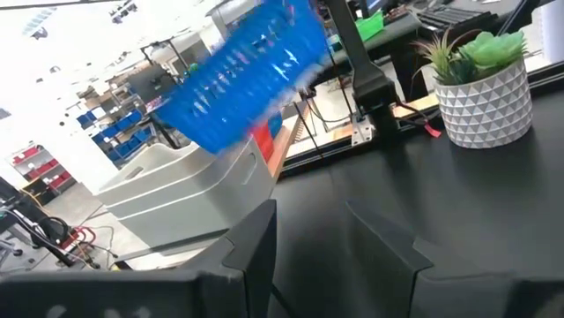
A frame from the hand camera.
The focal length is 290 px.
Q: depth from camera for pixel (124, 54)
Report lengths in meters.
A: Around 4.015 m.
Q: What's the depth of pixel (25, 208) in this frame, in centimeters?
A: It's about 260.1 cm away.
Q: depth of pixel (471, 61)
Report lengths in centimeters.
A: 44.7 cm, roughly.
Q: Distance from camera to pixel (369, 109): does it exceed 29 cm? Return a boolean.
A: True
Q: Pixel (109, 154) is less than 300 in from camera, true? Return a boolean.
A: True
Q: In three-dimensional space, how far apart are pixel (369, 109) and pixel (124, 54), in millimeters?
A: 4420 mm
